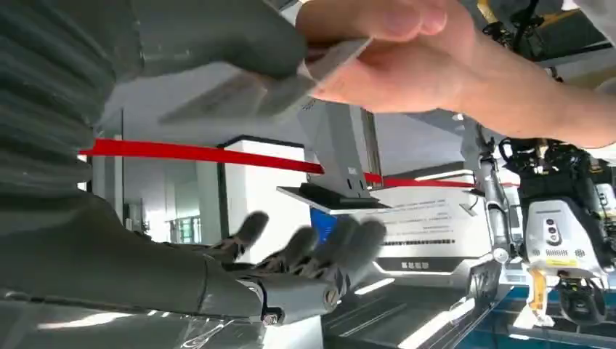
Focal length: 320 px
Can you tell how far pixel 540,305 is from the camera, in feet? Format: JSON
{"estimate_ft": 5.0}
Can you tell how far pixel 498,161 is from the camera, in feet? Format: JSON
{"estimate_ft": 6.3}
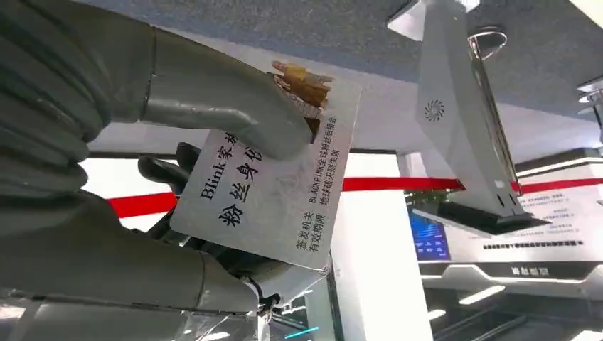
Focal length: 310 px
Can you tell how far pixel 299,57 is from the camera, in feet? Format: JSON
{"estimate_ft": 5.8}
